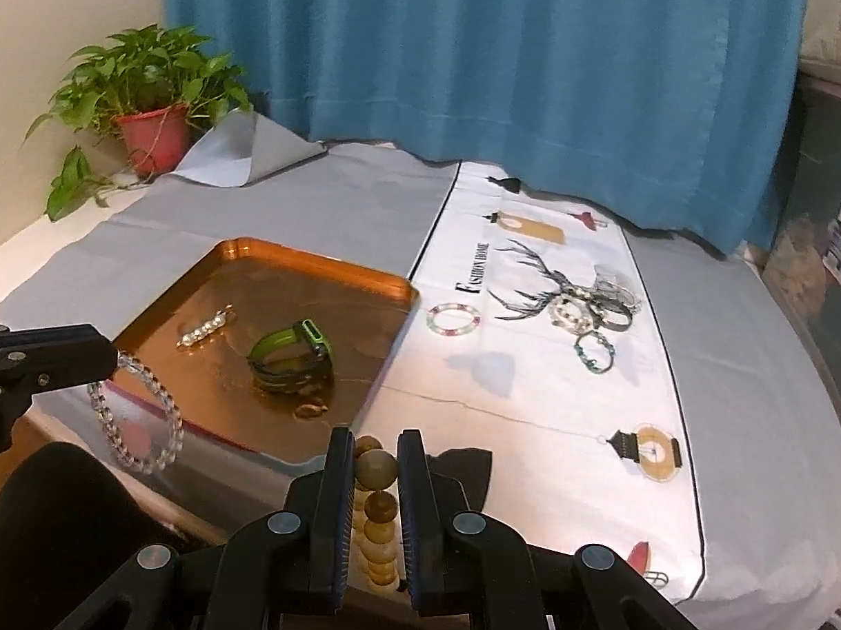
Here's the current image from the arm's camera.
From the camera's viewpoint, the closer of the potted plant and the black-and-green watch is the black-and-green watch.
The real-world width of the black-and-green watch is close to 7 cm.
From the viewpoint of this photo, the tray is 47 cm away.
